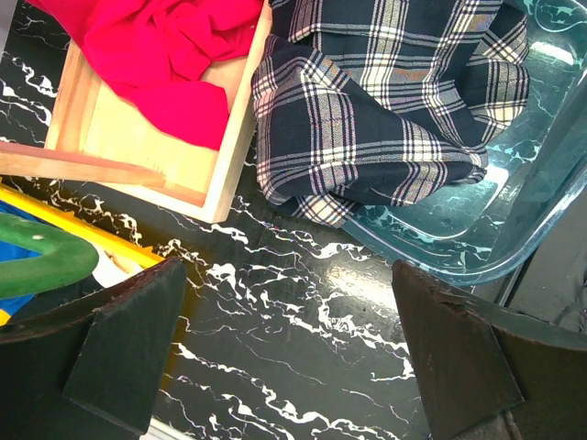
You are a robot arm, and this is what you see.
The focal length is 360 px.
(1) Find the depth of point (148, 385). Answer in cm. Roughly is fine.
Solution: 11 centimetres from the camera.
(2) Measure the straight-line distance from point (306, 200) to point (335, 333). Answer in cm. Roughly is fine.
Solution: Best guess: 19 centimetres.
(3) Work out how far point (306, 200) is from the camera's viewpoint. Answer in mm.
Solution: 356 millimetres, roughly.
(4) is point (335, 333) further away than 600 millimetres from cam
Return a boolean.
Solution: False
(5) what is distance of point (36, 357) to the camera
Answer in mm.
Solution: Close to 62 millimetres.
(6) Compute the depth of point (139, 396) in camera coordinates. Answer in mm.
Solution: Around 104 millimetres.
